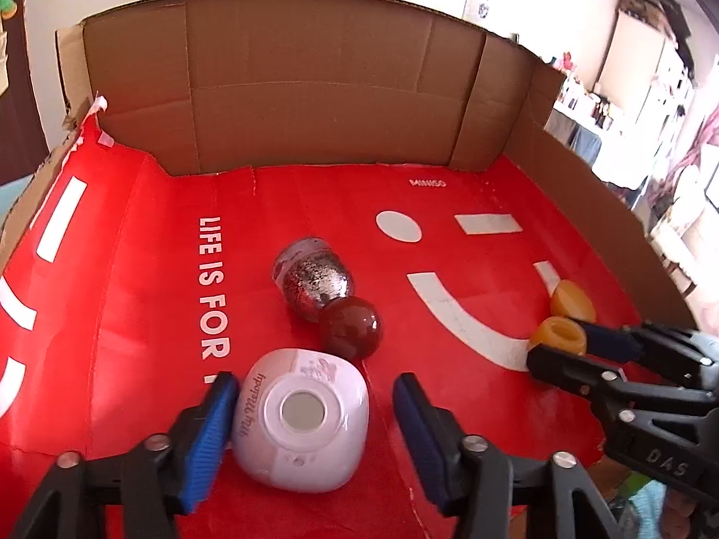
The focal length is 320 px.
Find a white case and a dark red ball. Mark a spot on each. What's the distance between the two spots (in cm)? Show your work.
White case: at (300, 426), depth ≈ 9.6 cm
Dark red ball: at (350, 327), depth ≈ 12.4 cm
Gap in the image plane ≈ 3.4 cm
Depth gap = 12.4 − 9.6 = 2.8 cm
Straight-line distance = √(gap in the image plane² + depth gap²) = √(3.4² + 2.8²) = 4.4 cm
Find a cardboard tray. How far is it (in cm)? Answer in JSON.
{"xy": [317, 78], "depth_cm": 18.2}
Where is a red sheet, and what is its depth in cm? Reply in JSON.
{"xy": [134, 303], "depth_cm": 13.4}
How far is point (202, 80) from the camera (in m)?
0.16
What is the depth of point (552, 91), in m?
0.18
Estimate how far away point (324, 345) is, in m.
0.13
